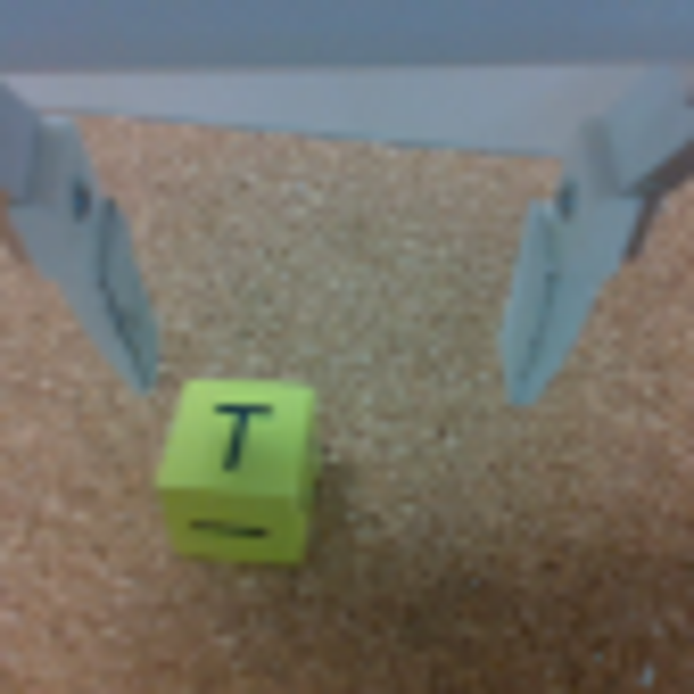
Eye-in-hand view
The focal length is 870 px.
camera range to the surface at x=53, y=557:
9 inches
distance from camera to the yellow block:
8 inches
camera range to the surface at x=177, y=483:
8 inches
